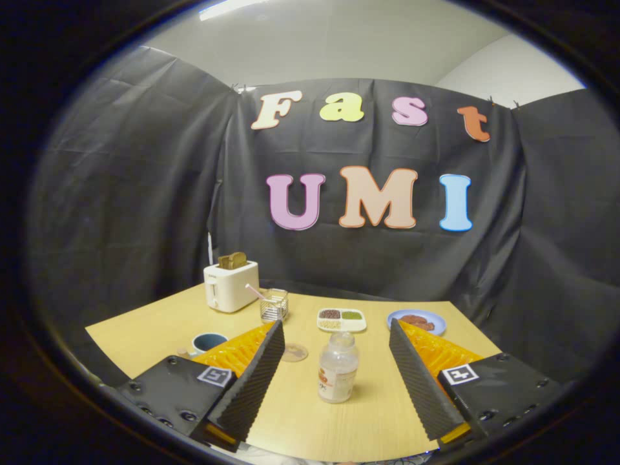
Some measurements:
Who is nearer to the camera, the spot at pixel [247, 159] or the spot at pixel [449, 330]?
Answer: the spot at pixel [449, 330]
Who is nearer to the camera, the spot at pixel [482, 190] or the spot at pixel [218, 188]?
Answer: the spot at pixel [482, 190]
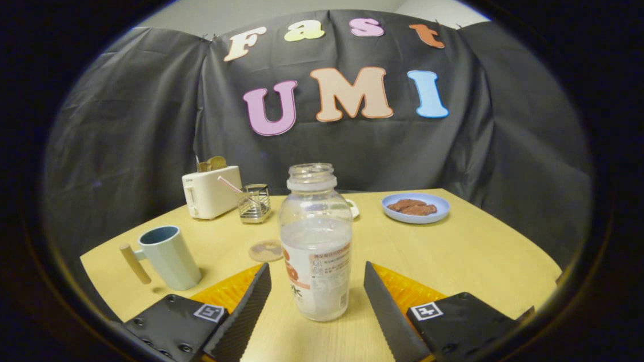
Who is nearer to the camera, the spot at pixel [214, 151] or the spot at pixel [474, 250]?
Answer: the spot at pixel [474, 250]
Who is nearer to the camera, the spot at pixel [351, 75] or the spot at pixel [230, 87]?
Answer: the spot at pixel [351, 75]
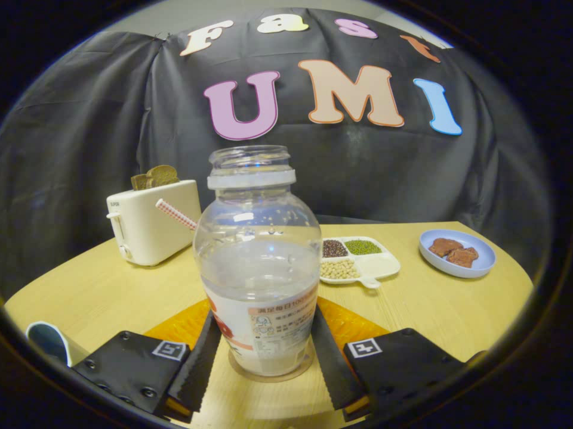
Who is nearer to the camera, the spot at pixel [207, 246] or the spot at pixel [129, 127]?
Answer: the spot at pixel [207, 246]
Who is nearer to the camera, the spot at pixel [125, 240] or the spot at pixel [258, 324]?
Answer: the spot at pixel [258, 324]
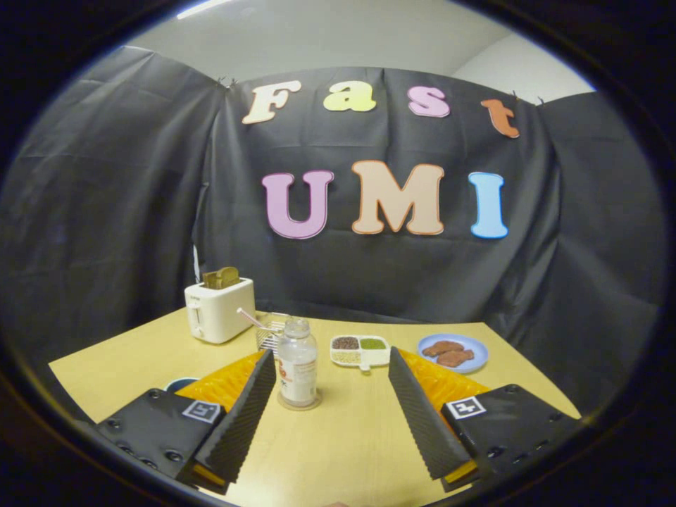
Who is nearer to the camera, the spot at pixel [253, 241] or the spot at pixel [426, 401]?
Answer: the spot at pixel [426, 401]
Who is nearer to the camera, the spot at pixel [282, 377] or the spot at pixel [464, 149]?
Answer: the spot at pixel [282, 377]
